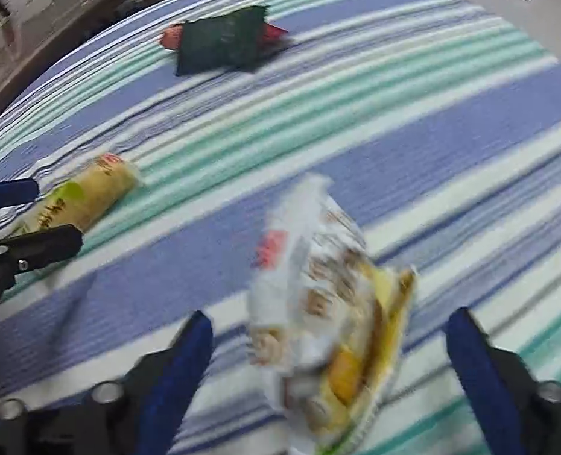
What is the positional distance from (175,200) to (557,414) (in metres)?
0.20

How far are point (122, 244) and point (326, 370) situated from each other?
0.473ft

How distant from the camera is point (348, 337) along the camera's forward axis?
4.55 inches

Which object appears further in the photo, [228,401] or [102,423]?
[228,401]

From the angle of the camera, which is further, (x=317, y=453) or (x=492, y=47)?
(x=492, y=47)

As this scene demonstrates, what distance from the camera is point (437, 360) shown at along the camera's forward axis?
132 millimetres

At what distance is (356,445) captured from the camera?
121 mm

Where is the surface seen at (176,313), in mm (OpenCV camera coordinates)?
(-51, 41, 170)

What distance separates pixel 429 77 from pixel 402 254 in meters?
0.14

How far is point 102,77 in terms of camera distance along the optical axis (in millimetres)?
346

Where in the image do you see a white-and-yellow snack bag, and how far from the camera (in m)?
(327, 272), 0.116 m

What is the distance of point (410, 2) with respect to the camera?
1.011 feet

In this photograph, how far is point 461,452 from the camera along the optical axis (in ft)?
0.36

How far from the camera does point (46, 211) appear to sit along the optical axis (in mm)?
191

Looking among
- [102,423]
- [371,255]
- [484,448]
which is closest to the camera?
[102,423]

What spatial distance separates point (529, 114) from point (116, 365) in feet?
0.93

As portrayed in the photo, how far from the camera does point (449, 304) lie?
143 millimetres

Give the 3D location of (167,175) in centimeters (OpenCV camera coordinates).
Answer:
(-7.2, -3.2, 22.7)
